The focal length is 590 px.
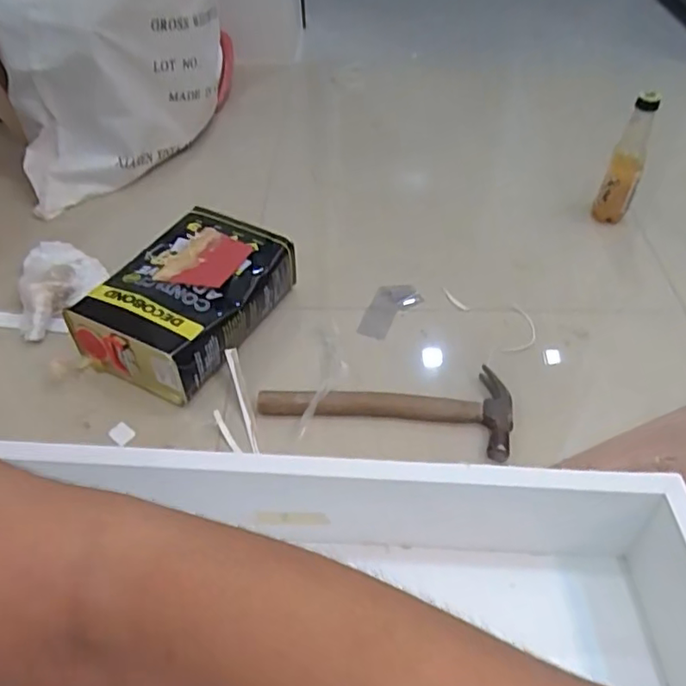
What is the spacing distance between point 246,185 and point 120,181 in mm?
212

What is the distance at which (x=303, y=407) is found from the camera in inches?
26.86

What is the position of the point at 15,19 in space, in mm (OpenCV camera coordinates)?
(-461, -457, 838)

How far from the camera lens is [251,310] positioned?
0.727 m

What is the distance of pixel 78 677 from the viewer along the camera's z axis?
0.164 metres

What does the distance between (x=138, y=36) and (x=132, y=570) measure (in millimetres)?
939

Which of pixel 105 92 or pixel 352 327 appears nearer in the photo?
pixel 352 327

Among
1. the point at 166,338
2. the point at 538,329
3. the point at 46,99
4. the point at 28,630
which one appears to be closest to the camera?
the point at 28,630

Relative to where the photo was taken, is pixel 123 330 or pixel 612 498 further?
pixel 123 330

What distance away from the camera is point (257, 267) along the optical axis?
749 millimetres

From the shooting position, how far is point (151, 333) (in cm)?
65.4

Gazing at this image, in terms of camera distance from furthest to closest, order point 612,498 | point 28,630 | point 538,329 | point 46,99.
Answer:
point 46,99 > point 538,329 > point 612,498 > point 28,630

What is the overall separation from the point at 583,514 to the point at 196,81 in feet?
2.964

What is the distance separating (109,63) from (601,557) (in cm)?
91.4

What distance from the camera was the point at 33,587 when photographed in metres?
0.154

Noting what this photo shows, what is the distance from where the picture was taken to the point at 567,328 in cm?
78.1

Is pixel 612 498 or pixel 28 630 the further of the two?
pixel 612 498

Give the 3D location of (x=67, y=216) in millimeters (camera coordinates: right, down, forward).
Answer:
(-447, -205, 964)

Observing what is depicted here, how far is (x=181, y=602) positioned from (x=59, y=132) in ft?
3.251

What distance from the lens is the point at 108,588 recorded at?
0.161 metres

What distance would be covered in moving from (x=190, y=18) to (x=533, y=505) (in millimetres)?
900

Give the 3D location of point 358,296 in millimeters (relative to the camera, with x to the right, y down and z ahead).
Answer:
(21, -64, 827)

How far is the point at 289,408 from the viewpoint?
685mm
